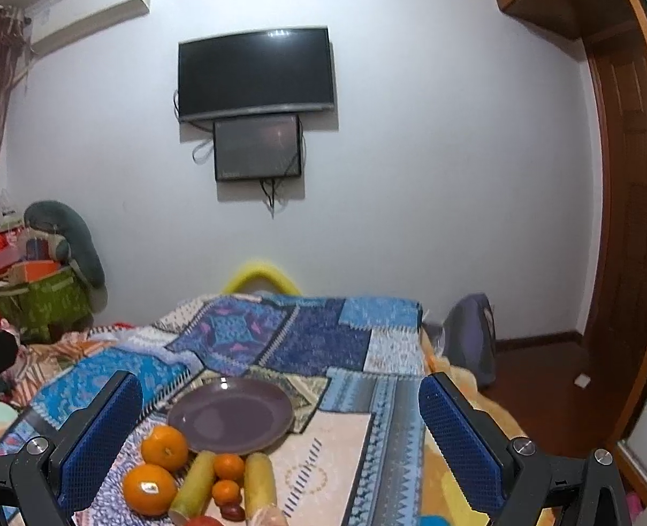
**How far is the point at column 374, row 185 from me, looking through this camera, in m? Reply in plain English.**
Its depth is about 1.53 m.

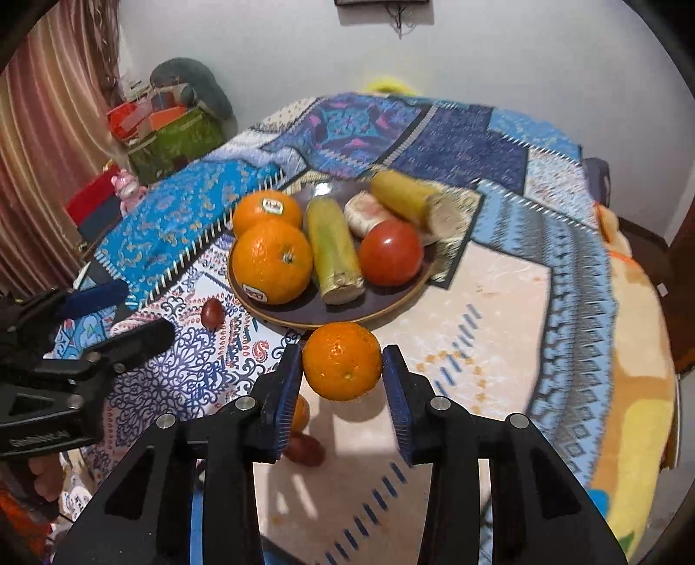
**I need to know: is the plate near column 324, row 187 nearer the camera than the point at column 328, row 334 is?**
nope

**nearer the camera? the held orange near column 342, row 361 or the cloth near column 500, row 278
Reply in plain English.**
The held orange is closer.

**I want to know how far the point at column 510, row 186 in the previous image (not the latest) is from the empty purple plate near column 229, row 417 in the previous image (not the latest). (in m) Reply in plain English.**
Just about 1.72 m.

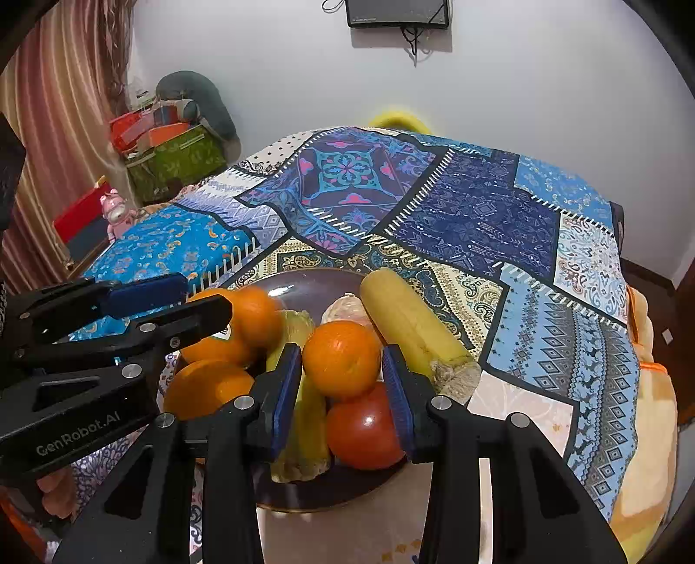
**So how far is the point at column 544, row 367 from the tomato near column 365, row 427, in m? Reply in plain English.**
The distance is about 0.16 m.

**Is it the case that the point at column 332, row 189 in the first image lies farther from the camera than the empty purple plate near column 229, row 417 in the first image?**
yep

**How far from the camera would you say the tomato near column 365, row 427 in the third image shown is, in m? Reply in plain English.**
About 0.11 m.

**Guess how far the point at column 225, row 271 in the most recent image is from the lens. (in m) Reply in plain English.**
I'd estimate 0.26 m.

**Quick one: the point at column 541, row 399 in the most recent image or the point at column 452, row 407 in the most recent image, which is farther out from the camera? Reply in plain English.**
The point at column 541, row 399 in the most recent image is deeper.

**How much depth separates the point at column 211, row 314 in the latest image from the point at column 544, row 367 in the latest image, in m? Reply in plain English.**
Approximately 0.05 m.

